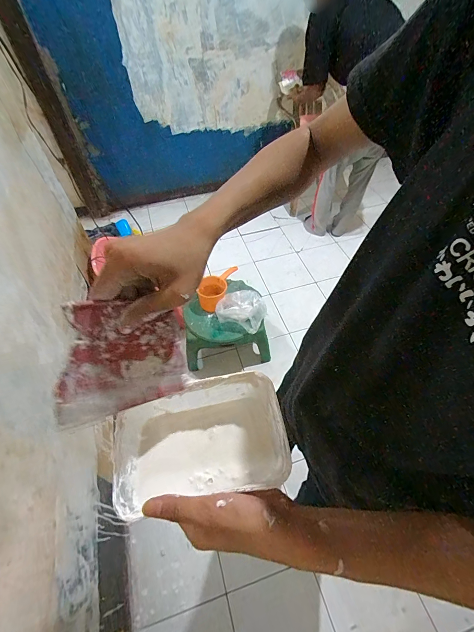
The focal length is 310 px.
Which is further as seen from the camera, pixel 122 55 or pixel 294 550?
pixel 122 55

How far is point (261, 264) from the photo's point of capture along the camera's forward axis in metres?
1.87

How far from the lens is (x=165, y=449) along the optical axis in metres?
0.35

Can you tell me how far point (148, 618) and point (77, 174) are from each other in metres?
2.23

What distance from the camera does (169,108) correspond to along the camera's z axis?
194.6 centimetres

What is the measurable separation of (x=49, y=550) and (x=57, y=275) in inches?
31.80

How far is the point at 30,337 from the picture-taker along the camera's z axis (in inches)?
31.94

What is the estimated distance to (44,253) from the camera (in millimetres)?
1017

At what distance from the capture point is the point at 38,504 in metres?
0.68

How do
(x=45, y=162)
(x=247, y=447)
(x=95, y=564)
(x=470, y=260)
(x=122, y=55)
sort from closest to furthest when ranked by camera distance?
1. (x=470, y=260)
2. (x=247, y=447)
3. (x=95, y=564)
4. (x=45, y=162)
5. (x=122, y=55)

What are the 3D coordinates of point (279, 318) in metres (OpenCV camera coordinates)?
(0.228, 0.013, 1.646)

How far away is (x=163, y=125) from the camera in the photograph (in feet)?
6.58

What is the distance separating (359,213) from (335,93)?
0.79 meters

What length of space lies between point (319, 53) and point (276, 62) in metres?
0.59

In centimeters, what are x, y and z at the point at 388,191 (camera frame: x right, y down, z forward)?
(110.1, -90.2, 218.1)

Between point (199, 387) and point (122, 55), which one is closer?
point (199, 387)

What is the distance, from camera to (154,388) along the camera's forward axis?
315 mm

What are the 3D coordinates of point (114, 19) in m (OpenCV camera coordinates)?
(-0.660, -1.601, 1.631)

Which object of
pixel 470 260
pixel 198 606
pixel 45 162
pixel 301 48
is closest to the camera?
pixel 470 260

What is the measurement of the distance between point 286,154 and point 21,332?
30.34 inches

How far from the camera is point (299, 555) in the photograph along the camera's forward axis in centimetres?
26.0

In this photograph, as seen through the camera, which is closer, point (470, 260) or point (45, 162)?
point (470, 260)

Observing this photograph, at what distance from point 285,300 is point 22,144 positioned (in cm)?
131.9
